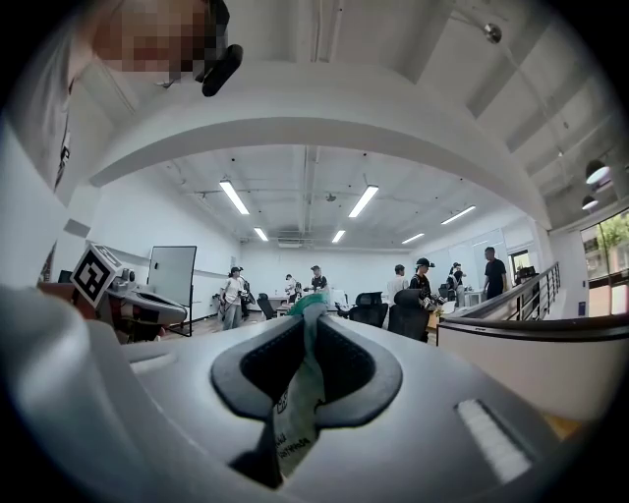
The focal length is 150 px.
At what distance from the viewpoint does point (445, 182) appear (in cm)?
303.3

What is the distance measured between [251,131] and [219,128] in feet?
0.700

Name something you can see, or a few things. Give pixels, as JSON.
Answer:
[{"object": "pouch", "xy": [298, 393]}]

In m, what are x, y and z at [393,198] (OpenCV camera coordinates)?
(2.238, -1.349, 3.752)

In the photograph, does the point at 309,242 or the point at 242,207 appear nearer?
the point at 242,207

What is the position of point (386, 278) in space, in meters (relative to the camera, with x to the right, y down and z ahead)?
(2.979, 1.282, 5.617)

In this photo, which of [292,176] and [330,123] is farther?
[292,176]

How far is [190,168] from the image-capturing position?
2384mm

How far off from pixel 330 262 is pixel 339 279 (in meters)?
0.723

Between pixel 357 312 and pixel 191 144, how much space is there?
83.85 inches

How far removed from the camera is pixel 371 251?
5.796 m

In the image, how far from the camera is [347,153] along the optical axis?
103.38 inches

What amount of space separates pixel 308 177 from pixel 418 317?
123.23 inches

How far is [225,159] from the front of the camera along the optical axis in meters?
2.399

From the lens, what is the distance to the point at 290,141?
888 millimetres

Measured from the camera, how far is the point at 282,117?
0.707m

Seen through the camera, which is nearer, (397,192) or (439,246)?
(397,192)

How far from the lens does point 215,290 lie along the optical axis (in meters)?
4.405
